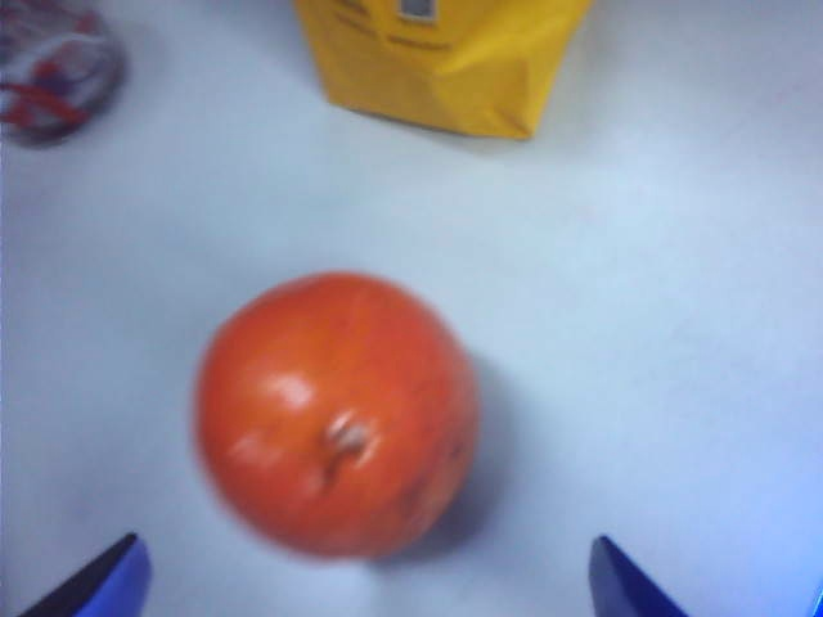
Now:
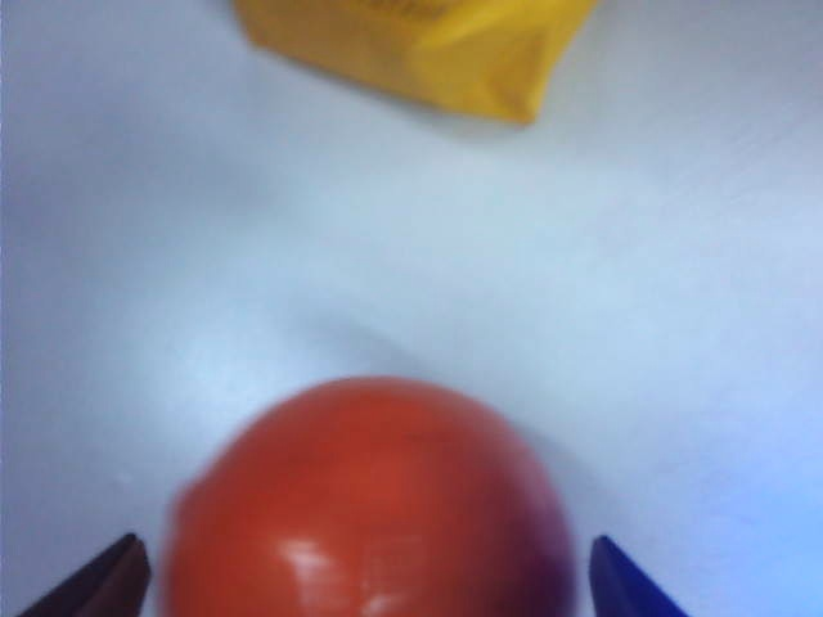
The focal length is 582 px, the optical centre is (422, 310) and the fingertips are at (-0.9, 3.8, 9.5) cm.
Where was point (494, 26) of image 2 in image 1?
[490, 55]
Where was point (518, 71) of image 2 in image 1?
[513, 93]
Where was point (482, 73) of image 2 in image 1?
[489, 98]
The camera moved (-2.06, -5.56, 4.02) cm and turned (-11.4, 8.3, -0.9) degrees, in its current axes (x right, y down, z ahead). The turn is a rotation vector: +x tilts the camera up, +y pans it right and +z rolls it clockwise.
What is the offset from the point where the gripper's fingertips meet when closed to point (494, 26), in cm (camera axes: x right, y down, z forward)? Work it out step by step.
Same point in image 1: (490, 55)
Lens distortion: small
With the camera's turn undone = (490, 55) rotated by (11.4, -8.3, 0.9) degrees = (414, -95)
Disparity in y = -95 − 26 = -121 px
Pixels from centre = -95 − 310 = -405 px
Depth = (focal length × move down − pixels from centre × move ahead) / disparity = (582 × (-5.56) − (-405) × 4.02) / (-121) = (-3235.92 − (-1628.1)) / (-121) = -1607.82 / (-121) = 13.3 cm
Right of the camera = (x − centre x) × depth / focal length = (494 − 422) × 13.3 / 582 = 1.6 cm
Down from the camera = (y − centre y) × depth / focal length = (26 − 310) × 13.3 / 582 = -6.5 cm
From the fingertips = (right, down, depth) − fingertips = (1.6, -6.5, 13.3) − (-0.9, 3.8, 9.5) = (2.5, -10.3, 3.8) cm
Between the fingers? no
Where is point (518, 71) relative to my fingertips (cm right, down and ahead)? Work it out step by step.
Same point in image 1: (513, 93)
Lens distortion: small
With the camera's turn undone = (513, 93) rotated by (11.4, -8.3, 0.9) degrees = (437, -47)
Disparity in y = -47 − 71 = -118 px
Pixels from centre = -47 − 310 = -357 px
Depth = (focal length × move down − pixels from centre × move ahead) / disparity = (582 × (-5.56) − (-357) × 4.02) / (-118) = (-3235.92 − (-1435.14)) / (-118) = -1800.78 / (-118) = 15.3 cm
Right of the camera = (x − centre x) × depth / focal length = (518 − 422) × 15.3 / 582 = 2.5 cm
Down from the camera = (y − centre y) × depth / focal length = (71 − 310) × 15.3 / 582 = -6.3 cm
From the fingertips = (right, down, depth) − fingertips = (2.5, -6.3, 15.3) − (-0.9, 3.8, 9.5) = (3.4, -10.1, 5.8) cm
Between the fingers? no
